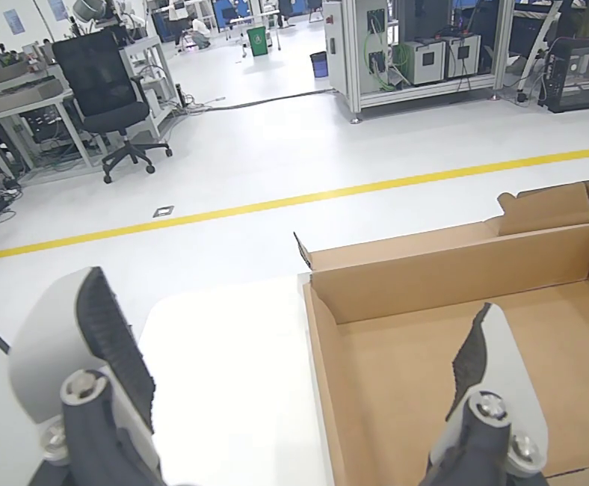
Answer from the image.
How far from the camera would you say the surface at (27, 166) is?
3.658 m
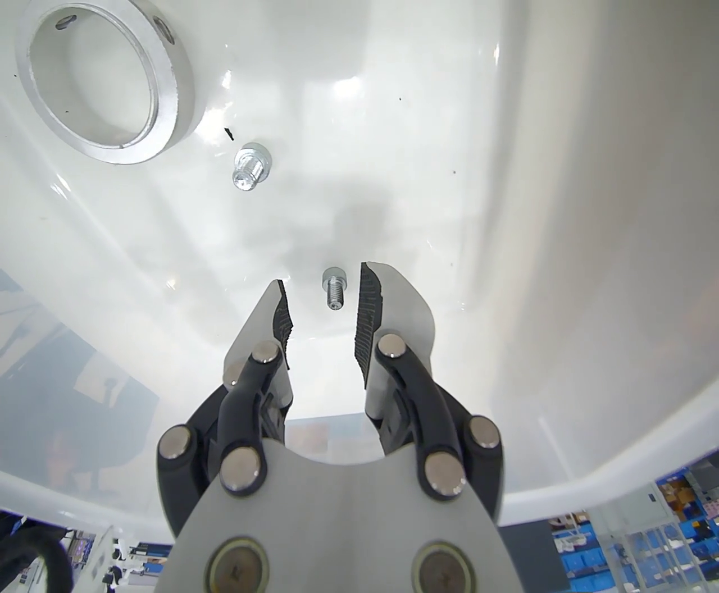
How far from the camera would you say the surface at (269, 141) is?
0.098 m
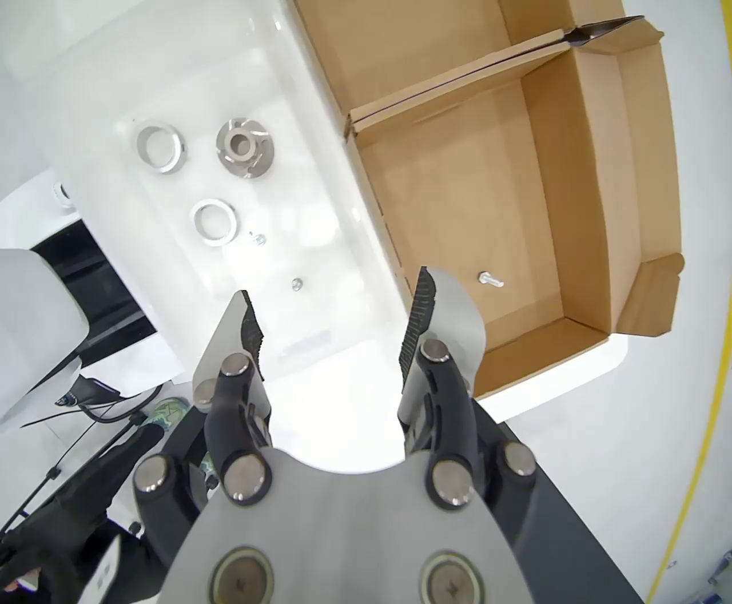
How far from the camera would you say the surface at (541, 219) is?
0.323 m
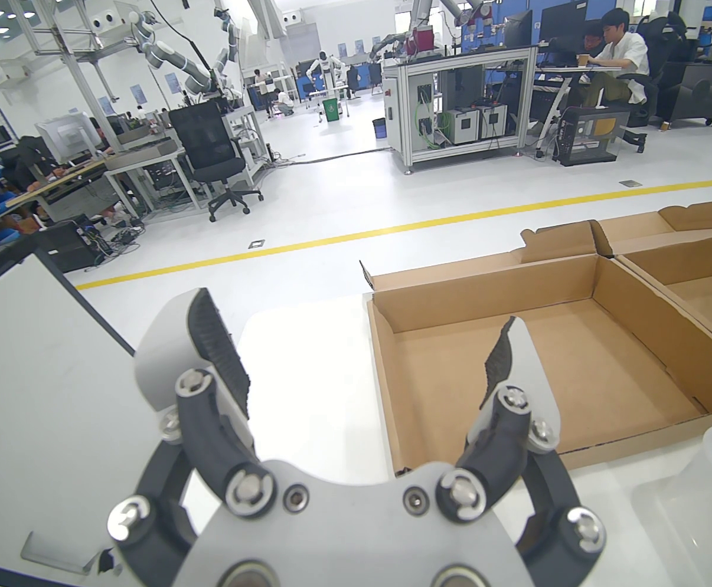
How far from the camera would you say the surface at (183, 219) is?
3.118 m
